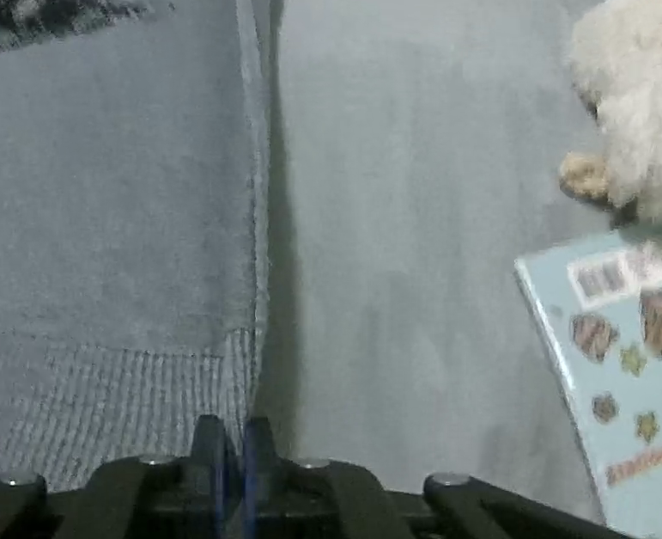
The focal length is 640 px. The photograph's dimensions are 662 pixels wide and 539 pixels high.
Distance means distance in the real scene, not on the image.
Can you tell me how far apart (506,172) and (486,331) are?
0.065 meters

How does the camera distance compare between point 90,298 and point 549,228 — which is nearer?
point 90,298

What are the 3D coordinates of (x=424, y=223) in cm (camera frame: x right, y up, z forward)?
(3.2, 1.5, 21.3)

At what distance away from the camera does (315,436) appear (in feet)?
0.568

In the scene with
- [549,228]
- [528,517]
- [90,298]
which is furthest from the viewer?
[549,228]

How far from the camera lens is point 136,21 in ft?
0.859

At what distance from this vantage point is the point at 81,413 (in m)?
0.152

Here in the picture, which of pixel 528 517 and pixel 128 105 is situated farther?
pixel 128 105

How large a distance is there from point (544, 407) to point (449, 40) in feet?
0.538

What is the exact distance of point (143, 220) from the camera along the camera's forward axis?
204 mm

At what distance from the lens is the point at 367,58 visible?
0.258 meters

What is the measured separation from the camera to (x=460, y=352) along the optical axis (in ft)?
0.622

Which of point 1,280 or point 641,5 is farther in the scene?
point 641,5

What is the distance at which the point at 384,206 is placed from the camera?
216mm

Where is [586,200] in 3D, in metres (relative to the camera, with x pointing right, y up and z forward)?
(0.094, 0.025, 0.221)

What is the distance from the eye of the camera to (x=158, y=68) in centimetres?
24.5

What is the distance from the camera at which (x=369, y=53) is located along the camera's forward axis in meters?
0.259

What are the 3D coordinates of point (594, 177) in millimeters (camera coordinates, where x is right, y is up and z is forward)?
(99, 34, 224)

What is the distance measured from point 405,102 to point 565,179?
0.068 metres

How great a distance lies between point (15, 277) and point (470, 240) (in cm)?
14.9

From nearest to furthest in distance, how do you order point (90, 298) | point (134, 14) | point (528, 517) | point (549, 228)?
point (528, 517) < point (90, 298) < point (549, 228) < point (134, 14)

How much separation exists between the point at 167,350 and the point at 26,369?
0.040 m

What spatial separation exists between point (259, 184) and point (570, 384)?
119 millimetres
